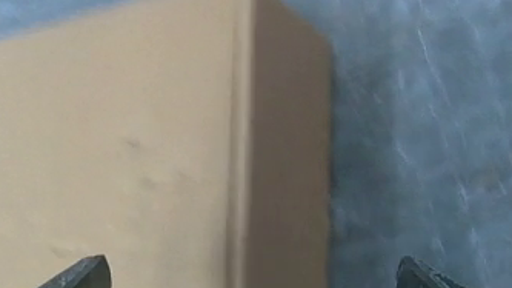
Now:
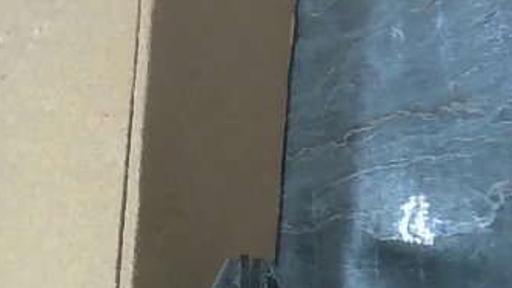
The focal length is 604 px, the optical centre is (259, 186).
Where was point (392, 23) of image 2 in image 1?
[432, 234]
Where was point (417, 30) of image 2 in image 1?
[454, 242]
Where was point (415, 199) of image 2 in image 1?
out of view
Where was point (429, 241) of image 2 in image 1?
out of view
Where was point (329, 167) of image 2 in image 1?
out of view
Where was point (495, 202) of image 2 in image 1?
out of view
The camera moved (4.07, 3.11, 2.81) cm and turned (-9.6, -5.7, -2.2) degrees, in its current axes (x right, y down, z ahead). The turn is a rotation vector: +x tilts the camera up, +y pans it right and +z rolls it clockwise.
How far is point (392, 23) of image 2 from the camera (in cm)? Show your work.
Same point in image 1: (432, 234)
Lens distortion: small
With the camera's turn undone = (432, 234) rotated by (9.6, 5.7, 2.2) degrees = (499, 140)
Shift in y = 140 - 23 = 117 px
Pixels from centre = 140 - 186 = -46 px
Depth = (focal length × move down - pixels from centre × move ahead) / shift = (604 × 3.11 - (-46) × 2.81) / 117 = (1878.44 - (-129.26)) / 117 = 2007.7 / 117 = 17.2 cm
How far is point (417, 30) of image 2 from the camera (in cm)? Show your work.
Same point in image 1: (454, 242)
Lens distortion: small
With the camera's turn undone = (454, 242) rotated by (9.6, 5.7, 2.2) degrees = (522, 150)
Shift in y = 150 - 30 = 120 px
Pixels from centre = 150 - 186 = -36 px
Depth = (focal length × move down - pixels from centre × move ahead) / shift = (604 × 3.11 - (-36) × 2.81) / 120 = (1878.44 - (-101.16)) / 120 = 1979.6 / 120 = 16.5 cm
